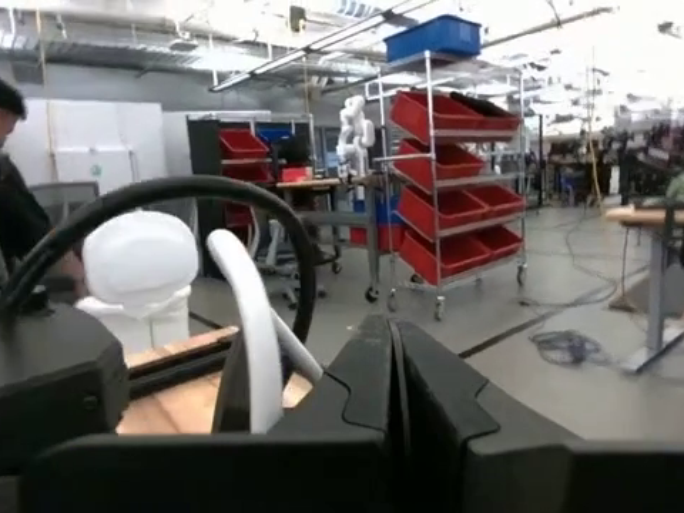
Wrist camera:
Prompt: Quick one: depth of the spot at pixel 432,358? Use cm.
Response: 8 cm

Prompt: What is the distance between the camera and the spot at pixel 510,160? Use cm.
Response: 361 cm

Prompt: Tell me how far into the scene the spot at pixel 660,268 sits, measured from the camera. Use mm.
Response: 2214 mm

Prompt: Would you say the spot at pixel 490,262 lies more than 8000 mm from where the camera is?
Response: No

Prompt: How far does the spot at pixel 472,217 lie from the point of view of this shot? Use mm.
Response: 3241 mm

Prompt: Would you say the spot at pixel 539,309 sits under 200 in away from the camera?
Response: Yes

